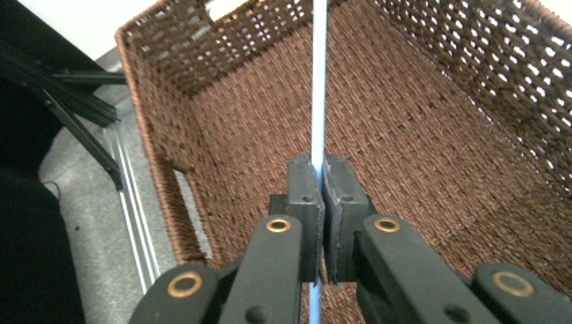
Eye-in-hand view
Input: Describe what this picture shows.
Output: A dark gripper holds a thin, pale blue strip upright over an empty brown woven basket, with a grey floor visible to the left.
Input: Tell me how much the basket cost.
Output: The photo can't show what the basket cost.
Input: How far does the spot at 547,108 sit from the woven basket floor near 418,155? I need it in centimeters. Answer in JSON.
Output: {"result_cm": 9.5}
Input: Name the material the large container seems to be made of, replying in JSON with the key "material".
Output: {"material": "woven wicker or rattan-like strands"}
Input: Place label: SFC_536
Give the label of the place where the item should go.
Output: SFC_536
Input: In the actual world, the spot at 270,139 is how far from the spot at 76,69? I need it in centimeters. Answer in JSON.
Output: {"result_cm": 110.5}
